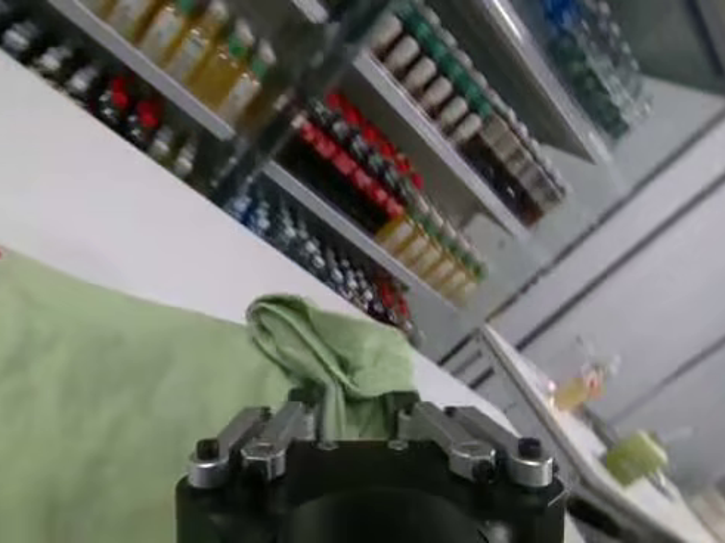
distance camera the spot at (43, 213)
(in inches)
It's about 12.7 in away.
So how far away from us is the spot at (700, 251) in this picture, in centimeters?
Its depth is about 298.1 cm.
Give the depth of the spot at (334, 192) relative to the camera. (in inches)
Somewhere near 55.8 in.
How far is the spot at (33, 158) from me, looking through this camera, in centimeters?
The camera is 35.5 cm from the spot at (33, 158).
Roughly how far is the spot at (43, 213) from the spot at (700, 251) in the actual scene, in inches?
About 135.4 in.
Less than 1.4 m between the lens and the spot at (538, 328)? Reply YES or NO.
NO
